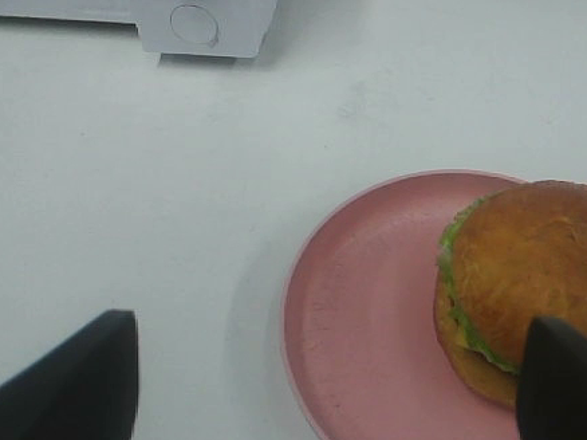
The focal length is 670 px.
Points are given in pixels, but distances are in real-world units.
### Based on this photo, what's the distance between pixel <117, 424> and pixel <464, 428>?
26 cm

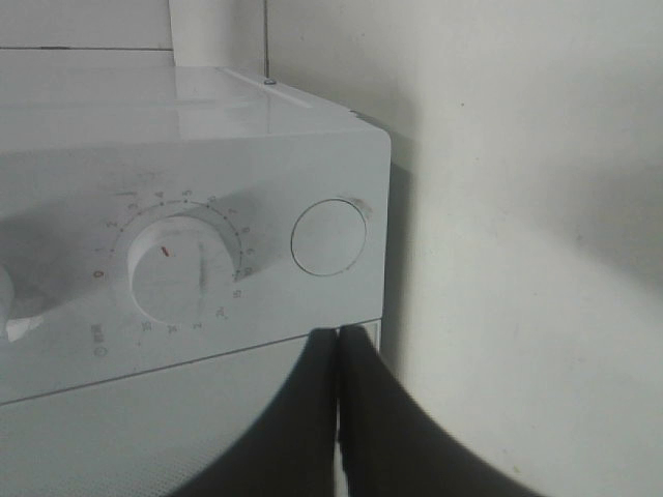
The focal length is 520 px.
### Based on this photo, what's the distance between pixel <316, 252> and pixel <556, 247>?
10 cm

